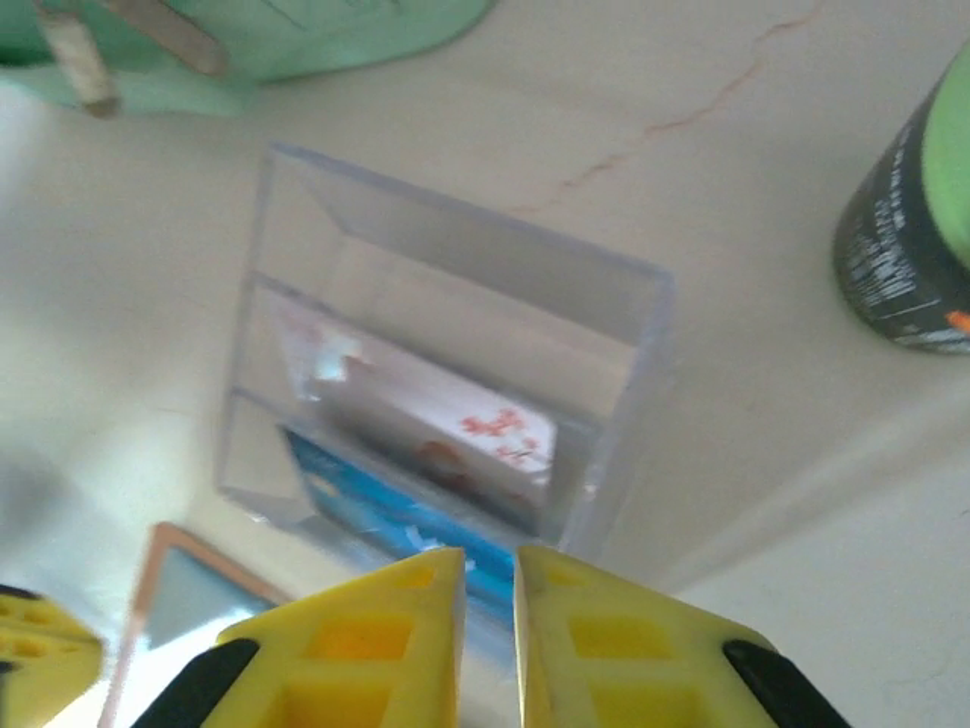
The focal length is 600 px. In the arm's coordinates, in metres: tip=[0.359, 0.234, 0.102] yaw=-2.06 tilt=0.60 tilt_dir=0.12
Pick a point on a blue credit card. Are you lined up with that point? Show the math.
Blue credit card: at (372, 520)
Where the gripper would land if lowered vertically: (596, 482)
Gap right in the picture ~ -0.061 m
Gap up in the picture ~ -0.012 m
Picture right, in the arm's axes = (cos(yaw), sin(yaw)) = (cos(-2.06), sin(-2.06)) = (-0.470, -0.883)
Picture up, in the arm's axes = (-sin(yaw), cos(yaw)) = (0.883, -0.470)
Move = gap right * picture right + gap up * picture up = -0.061 * (-0.470, -0.883) + (-0.012) * (0.883, -0.470) = (0.018, 0.060) m
New position = tip + move = (0.359, 0.234) + (0.018, 0.060) = (0.377, 0.294) m
Length of the move = sqrt(0.018**2 + 0.060**2) = 0.063 m
Lined up (within 0.02 m)? 0.063 >= 0.02, so no
